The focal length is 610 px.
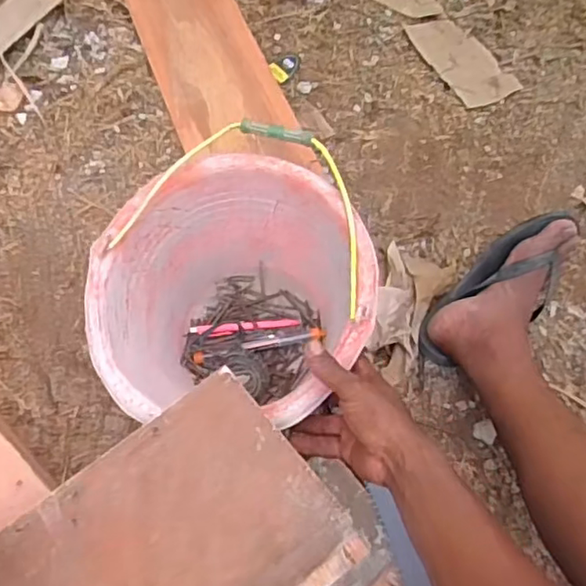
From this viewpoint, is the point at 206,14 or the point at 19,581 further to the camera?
the point at 206,14

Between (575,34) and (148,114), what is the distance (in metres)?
0.875

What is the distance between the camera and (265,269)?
0.820 meters

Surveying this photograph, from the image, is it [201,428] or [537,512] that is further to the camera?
[537,512]

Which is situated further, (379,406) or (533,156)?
(533,156)

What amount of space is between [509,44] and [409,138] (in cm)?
37.5

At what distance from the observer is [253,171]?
2.195 ft

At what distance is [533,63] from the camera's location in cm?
118.0

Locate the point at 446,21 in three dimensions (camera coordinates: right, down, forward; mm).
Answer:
(307, -544, 1216)

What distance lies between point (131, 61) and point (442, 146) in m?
0.568

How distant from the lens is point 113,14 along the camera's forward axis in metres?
1.150

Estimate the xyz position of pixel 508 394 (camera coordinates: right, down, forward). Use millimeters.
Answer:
(239, 113, 675)

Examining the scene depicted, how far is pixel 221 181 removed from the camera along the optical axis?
2.231 feet

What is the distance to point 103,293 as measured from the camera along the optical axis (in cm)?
62.3

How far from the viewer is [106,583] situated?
0.499 metres

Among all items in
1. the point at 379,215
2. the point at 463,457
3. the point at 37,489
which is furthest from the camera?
the point at 379,215

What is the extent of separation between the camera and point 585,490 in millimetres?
556

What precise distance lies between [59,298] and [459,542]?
622 mm

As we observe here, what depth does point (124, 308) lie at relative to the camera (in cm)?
65.6

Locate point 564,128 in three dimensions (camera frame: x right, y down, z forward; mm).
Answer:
(486, -294, 1085)

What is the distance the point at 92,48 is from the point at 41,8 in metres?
0.107

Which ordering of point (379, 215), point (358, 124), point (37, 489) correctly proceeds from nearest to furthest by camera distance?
point (37, 489) < point (379, 215) < point (358, 124)

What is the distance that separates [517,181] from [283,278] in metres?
0.463
